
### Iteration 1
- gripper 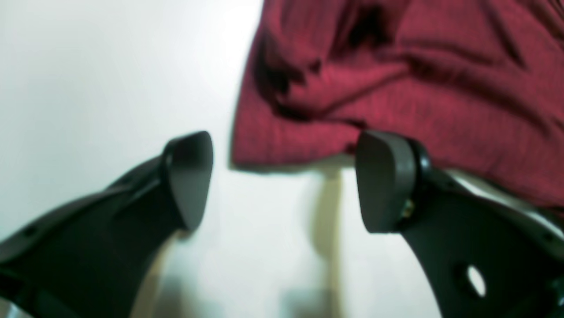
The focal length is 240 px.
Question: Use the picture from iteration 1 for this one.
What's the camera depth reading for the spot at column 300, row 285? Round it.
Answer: Around 14 cm

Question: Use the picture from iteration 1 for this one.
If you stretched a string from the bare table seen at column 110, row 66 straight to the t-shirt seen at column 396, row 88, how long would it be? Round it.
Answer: Around 15 cm


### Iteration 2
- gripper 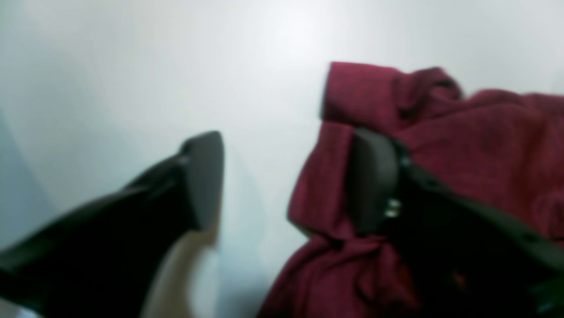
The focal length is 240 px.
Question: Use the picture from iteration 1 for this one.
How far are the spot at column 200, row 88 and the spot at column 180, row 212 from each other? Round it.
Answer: Around 7 cm


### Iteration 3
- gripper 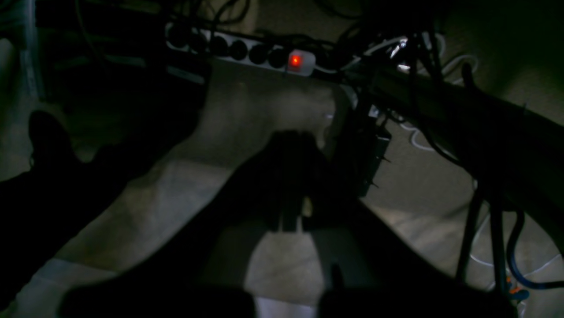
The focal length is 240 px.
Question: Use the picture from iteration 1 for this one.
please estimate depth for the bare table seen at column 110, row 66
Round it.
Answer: Around 11 cm

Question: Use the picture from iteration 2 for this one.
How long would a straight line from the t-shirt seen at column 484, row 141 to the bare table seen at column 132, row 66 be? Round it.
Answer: Around 17 cm

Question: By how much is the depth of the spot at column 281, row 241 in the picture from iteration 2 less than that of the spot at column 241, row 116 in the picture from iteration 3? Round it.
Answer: 28 cm

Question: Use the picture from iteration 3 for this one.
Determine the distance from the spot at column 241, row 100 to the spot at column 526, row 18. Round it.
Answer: Around 43 cm

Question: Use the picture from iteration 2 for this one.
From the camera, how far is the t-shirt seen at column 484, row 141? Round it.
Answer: Around 10 cm

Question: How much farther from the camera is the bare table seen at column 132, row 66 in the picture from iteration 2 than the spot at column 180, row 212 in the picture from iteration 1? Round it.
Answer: 4 cm

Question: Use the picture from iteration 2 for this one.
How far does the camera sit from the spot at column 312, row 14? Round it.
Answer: Around 12 cm

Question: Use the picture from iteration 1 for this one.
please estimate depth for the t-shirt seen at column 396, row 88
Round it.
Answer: Around 15 cm

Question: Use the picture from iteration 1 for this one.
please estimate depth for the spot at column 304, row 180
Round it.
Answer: Around 14 cm

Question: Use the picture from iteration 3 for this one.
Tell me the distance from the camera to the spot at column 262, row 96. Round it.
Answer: Around 39 cm

